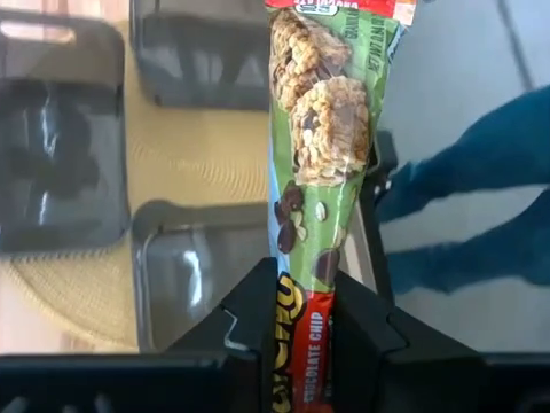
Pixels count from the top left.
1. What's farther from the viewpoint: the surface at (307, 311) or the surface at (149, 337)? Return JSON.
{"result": "surface at (149, 337)"}
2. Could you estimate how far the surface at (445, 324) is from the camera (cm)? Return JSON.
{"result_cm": 139.0}
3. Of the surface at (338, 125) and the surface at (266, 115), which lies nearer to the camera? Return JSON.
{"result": "surface at (338, 125)"}
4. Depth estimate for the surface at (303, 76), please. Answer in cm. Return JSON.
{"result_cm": 9.1}
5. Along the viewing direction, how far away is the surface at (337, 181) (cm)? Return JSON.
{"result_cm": 8.4}
